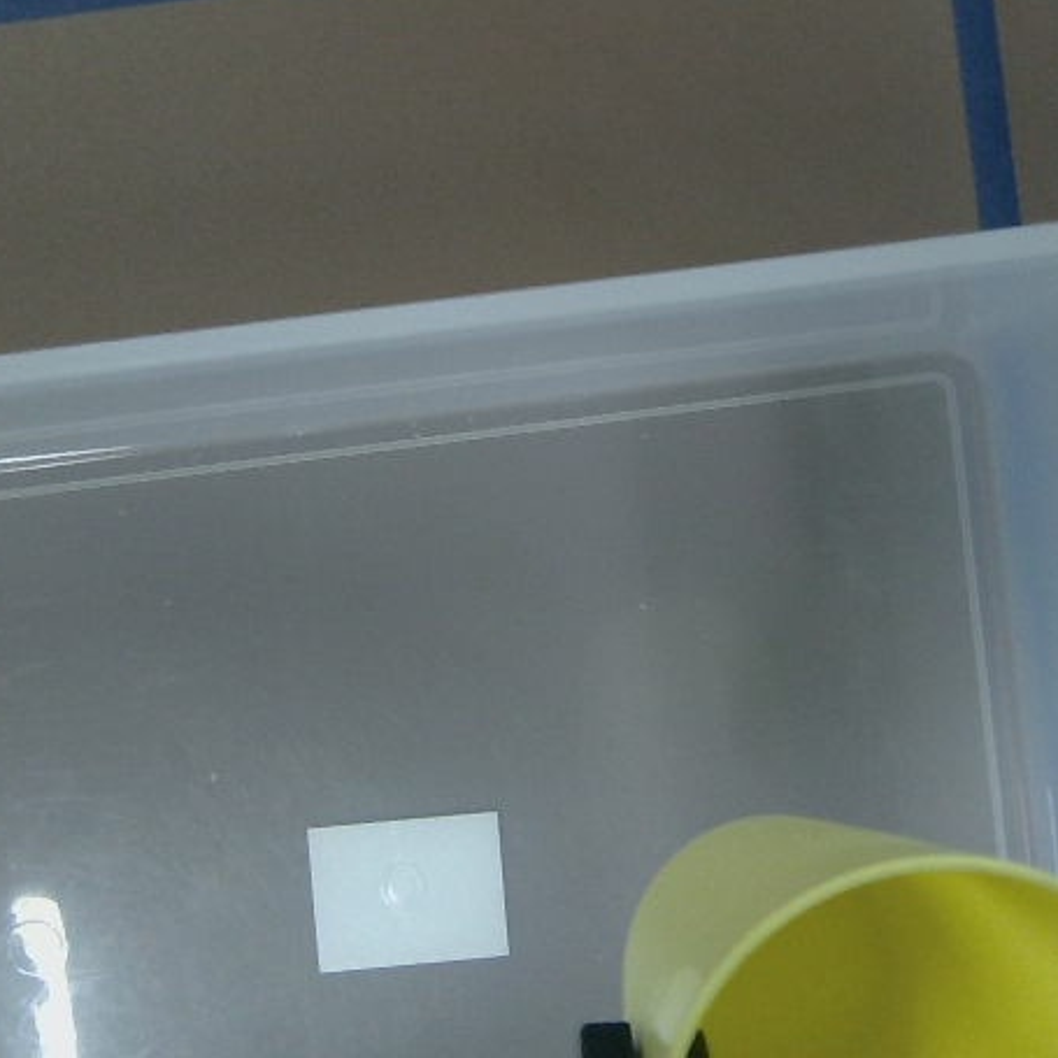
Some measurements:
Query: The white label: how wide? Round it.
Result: 5 centimetres
